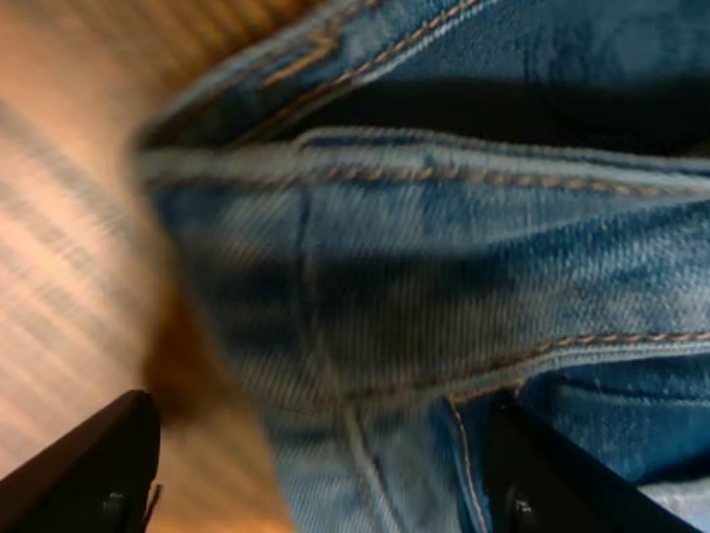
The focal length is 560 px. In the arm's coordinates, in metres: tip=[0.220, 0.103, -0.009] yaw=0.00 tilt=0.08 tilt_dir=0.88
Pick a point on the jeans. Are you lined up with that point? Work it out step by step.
Jeans: pixel (509, 188)
Going straight down, the gripper lands at: (320, 416)
Error right in the picture: about 0.028 m
Error up in the picture: about 0.041 m
Picture right, in the arm's axes = (cos(yaw), sin(yaw)) = (cos(0.00), sin(0.00)) = (1.000, 0.000)
Picture up, in the arm's axes = (-sin(yaw), cos(yaw)) = (0.000, 1.000)
Move = error right * picture right + error up * picture up = 0.028 * (1.000, 0.000) + 0.041 * (0.000, 1.000) = (0.028, 0.041) m
Goal = tip + move = (0.220, 0.103) + (0.028, 0.041) = (0.248, 0.144) m
Length of the move = sqrt(0.028^2 + 0.041^2) = 0.050 m
Lined up (within 0.02 m)? 0.050 >= 0.02, so no
